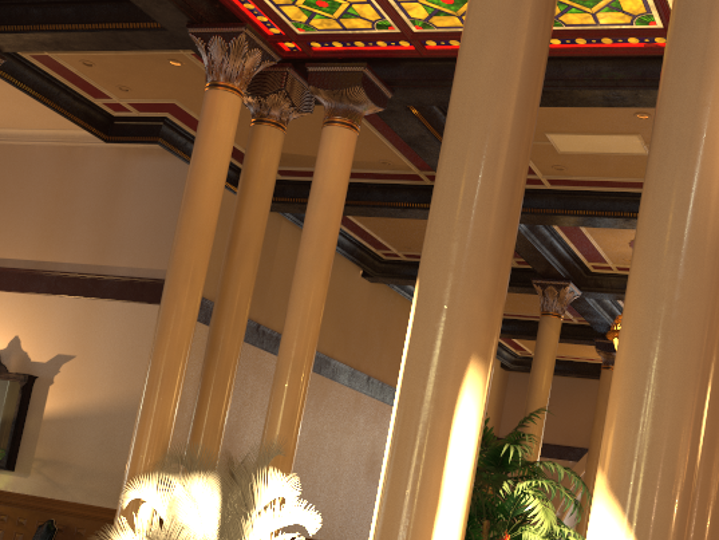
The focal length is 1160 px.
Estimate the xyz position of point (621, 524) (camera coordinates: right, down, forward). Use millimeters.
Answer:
(895, 851, 3786)

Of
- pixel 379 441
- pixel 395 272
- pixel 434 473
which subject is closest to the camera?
pixel 434 473

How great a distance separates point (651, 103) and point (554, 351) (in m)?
7.49

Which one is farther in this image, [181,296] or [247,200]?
[247,200]

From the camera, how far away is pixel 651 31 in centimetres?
1026

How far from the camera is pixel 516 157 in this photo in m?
4.47

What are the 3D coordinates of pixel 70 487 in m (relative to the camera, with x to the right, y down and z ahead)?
(-3.67, 2.82, 15.23)

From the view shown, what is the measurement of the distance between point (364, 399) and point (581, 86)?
1072cm

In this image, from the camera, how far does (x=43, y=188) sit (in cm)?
1682

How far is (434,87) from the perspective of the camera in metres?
11.8

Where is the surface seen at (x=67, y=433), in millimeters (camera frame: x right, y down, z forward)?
(-3753, 2154, 15485)

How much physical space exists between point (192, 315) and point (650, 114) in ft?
16.7

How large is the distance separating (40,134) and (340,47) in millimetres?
6631

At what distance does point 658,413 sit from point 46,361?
43.3 ft

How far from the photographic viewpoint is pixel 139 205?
16.0 meters

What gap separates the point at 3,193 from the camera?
56.1 ft

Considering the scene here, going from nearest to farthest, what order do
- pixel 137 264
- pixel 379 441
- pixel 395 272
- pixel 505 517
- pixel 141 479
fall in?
pixel 505 517 → pixel 141 479 → pixel 137 264 → pixel 395 272 → pixel 379 441

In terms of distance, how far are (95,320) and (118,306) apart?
387 mm

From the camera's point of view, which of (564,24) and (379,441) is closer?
(564,24)

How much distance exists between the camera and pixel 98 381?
15.5 meters

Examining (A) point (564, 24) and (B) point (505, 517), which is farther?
(A) point (564, 24)

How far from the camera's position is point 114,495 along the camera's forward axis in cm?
1489

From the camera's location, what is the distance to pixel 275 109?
1202 centimetres
